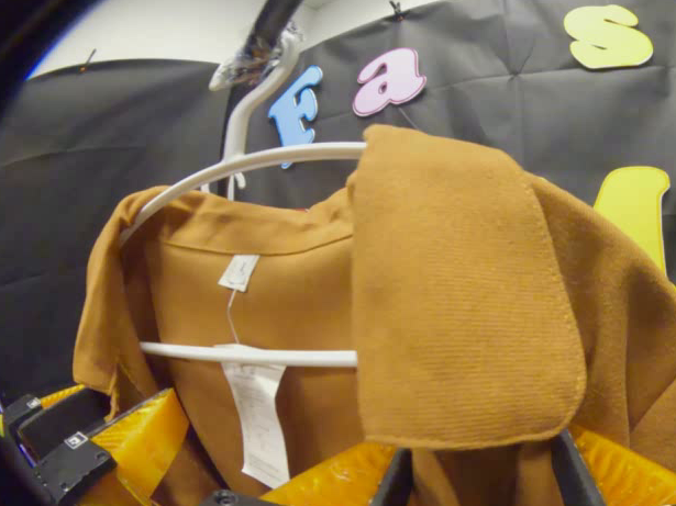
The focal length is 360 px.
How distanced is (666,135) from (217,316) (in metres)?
0.759

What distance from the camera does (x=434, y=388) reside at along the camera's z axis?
0.070 m

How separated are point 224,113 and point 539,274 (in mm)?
1255

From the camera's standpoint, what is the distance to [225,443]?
0.604ft

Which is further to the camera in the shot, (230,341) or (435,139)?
(230,341)

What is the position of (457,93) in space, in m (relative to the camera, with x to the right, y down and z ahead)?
(0.239, -0.435, 0.723)

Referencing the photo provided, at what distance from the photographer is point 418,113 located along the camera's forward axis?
784 millimetres

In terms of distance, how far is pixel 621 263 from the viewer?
0.083 metres

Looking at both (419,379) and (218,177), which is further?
(218,177)

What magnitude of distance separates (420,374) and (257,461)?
0.152 meters

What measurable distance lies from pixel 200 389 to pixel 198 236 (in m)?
0.099

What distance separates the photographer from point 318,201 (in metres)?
0.933

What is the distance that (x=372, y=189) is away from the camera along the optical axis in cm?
10.6

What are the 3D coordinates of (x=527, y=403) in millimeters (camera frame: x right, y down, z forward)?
(39, 38, 61)

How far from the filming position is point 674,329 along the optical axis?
7.4 cm

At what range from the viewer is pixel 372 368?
0.080m

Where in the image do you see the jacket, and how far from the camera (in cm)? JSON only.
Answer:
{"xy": [460, 329], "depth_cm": 7.5}

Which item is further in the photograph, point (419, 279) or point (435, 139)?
point (435, 139)
